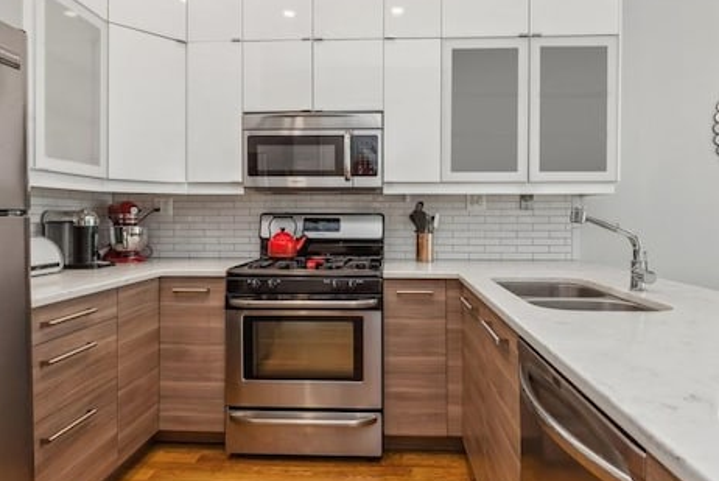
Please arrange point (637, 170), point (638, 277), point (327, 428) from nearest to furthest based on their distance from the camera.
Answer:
point (638, 277) → point (327, 428) → point (637, 170)

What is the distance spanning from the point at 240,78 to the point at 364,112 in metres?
0.69

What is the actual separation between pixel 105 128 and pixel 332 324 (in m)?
1.46

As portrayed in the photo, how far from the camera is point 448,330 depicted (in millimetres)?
2378

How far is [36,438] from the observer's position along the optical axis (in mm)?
1642

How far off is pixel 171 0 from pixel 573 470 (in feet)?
8.90

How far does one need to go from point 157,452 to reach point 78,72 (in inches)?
71.0

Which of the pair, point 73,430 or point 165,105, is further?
point 165,105

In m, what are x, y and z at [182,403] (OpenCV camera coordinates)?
(-0.85, 0.78, 2.48)

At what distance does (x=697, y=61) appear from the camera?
2.77 meters

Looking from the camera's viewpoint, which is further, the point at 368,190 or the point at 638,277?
the point at 368,190

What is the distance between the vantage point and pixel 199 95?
8.69 feet

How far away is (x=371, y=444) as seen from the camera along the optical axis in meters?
2.36

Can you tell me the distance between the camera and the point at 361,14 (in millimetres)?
2530

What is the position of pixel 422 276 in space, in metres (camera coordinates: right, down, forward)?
(0.30, 0.16, 2.36)

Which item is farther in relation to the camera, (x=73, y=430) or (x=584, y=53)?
(x=584, y=53)

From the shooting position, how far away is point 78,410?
1.86m

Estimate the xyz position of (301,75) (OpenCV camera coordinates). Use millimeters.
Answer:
(-306, -874, 2589)

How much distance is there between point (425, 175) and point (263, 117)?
2.97 feet

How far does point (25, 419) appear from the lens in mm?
1341

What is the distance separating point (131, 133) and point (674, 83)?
3012 millimetres

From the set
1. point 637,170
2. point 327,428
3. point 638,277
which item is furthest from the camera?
point 637,170

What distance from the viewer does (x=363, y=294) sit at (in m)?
2.34
